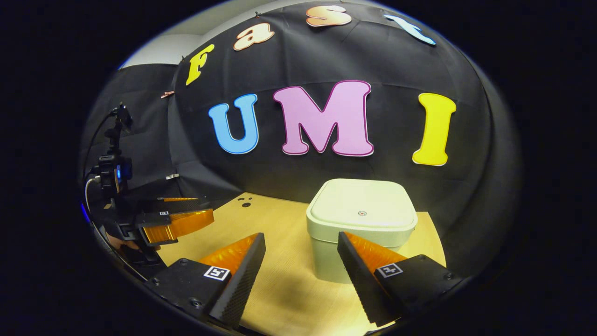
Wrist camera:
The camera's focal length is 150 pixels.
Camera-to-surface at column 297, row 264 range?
384 millimetres or so.
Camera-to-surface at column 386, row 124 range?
405 millimetres or so.
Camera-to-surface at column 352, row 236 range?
130 millimetres or so.
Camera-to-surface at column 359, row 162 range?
515 millimetres or so.
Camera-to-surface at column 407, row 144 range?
404 millimetres or so.
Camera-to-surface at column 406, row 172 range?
454 millimetres or so.
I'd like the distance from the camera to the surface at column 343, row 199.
284 millimetres, roughly.
